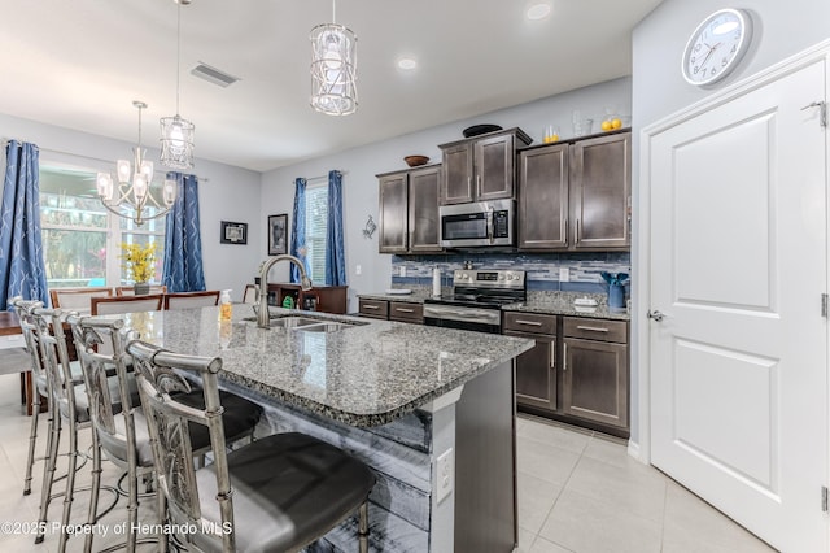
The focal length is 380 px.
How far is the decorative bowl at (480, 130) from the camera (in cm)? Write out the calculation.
Opposite edges: (462, 135), (500, 125)
Actual size ≈ 38.2 cm
Size in pixels = sqrt((500 - 462)^2 + (135 - 125)^2) = 39 px
Distance = focal length * actual size / size in pixels = 380 * 38.2 / 39 = 372.2 cm
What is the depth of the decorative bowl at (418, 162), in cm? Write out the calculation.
Opposite edges: (405, 162), (429, 158)
Actual size ≈ 27.9 cm
Size in pixels = sqrt((429 - 405)^2 + (162 - 158)^2) = 24 px
Distance = focal length * actual size / size in pixels = 380 * 27.9 / 24 = 441.8 cm
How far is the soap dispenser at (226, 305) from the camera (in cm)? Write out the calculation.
Opposite edges: (224, 289), (226, 321)
Actual size ≈ 18.4 cm
Size in pixels = sqrt((226 - 224)^2 + (321 - 289)^2) = 32 px
Distance = focal length * actual size / size in pixels = 380 * 18.4 / 32 = 218.5 cm
